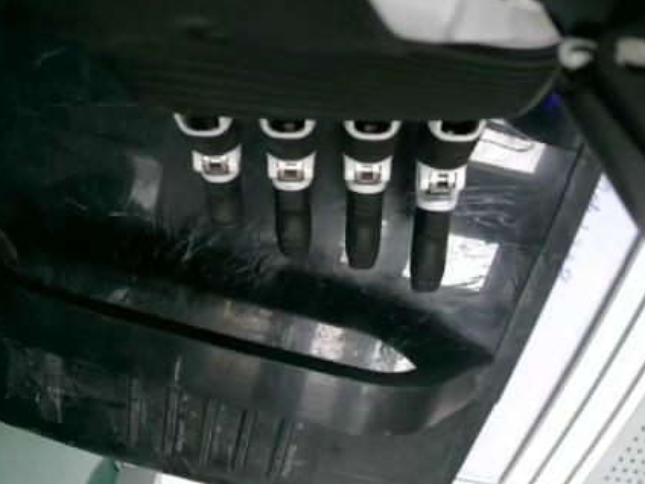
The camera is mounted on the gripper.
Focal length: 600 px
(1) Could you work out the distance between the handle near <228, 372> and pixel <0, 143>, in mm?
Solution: 123 millimetres
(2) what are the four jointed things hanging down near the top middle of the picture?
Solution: they look like the fingers of a robot hand.
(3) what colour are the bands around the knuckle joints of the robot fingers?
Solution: they're white.
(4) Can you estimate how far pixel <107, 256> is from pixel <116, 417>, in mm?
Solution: 87 millimetres
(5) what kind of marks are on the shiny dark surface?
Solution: it has lots of light scratches and scuffs on it.
